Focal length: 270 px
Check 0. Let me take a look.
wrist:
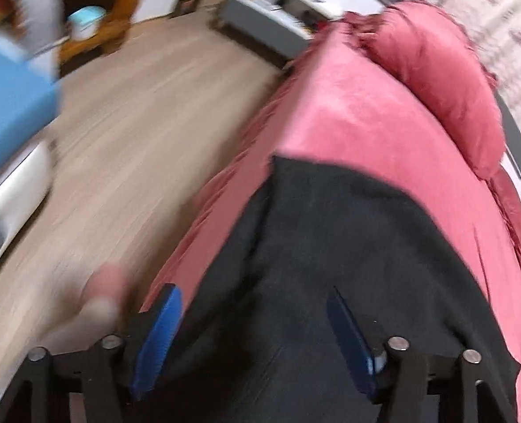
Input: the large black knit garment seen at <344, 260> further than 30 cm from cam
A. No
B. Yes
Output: A
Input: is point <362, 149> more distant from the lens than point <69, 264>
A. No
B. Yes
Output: A
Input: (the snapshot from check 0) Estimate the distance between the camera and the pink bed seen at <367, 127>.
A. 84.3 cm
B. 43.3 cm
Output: B
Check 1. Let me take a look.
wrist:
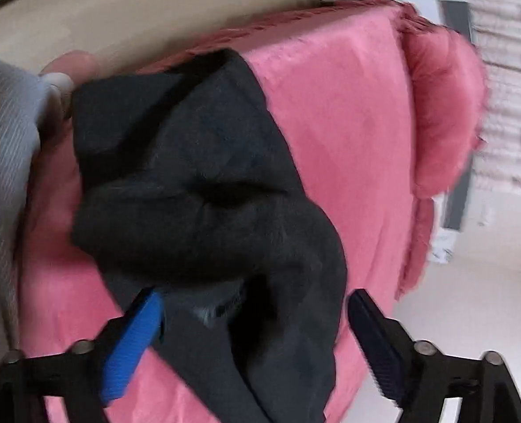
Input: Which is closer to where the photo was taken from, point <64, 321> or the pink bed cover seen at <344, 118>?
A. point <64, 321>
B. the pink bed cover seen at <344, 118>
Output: A
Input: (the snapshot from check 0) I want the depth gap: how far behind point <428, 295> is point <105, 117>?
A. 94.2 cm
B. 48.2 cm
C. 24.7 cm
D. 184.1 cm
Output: B
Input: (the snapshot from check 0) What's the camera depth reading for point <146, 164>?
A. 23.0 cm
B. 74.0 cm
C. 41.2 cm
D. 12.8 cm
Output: B
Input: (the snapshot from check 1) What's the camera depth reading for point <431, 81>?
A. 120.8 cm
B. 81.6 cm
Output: B
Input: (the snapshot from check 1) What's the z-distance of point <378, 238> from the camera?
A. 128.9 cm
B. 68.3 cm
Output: B
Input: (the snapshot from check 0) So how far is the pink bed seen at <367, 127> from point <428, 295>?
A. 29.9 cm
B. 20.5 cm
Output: A
